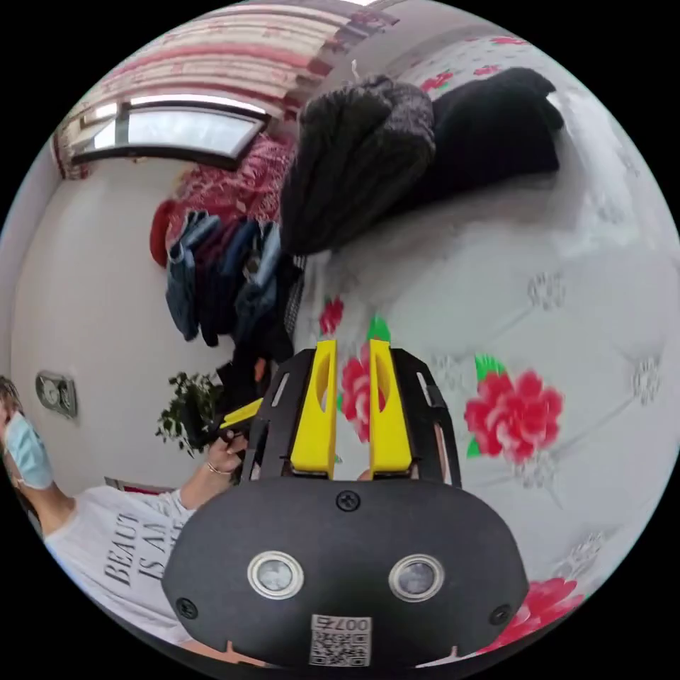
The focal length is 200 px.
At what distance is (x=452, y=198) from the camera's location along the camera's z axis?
12.6 centimetres

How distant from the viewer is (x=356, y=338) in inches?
7.83

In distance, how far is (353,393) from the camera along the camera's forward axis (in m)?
0.191
